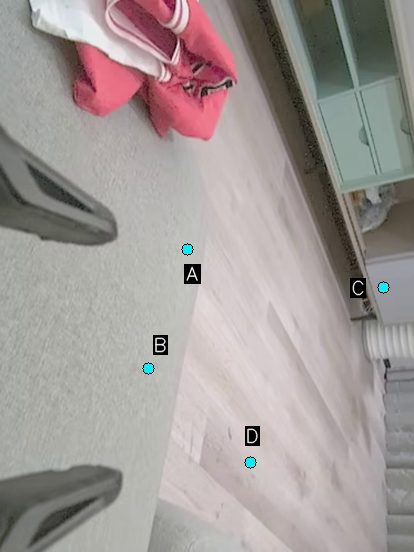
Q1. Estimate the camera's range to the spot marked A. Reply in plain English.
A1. 1.8 ft, roughly.

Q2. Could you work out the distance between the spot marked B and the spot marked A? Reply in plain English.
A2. Approximately 0.5 ft.

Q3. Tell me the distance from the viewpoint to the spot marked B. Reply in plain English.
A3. Approximately 1.4 ft.

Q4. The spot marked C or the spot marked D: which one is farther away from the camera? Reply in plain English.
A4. The spot marked C is the more distant one.

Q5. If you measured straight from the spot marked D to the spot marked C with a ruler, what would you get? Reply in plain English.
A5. That's roughly 5.5 ft.

